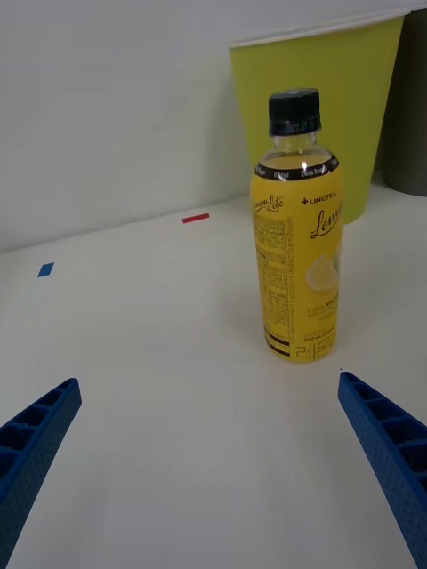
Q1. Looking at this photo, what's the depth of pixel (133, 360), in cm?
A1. 34.6

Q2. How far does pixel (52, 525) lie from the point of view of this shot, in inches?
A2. 8.9

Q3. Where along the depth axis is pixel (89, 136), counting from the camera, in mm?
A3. 527

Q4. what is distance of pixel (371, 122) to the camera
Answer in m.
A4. 0.409

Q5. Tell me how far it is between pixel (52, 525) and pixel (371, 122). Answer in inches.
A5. 19.4

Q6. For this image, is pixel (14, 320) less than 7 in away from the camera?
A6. No.

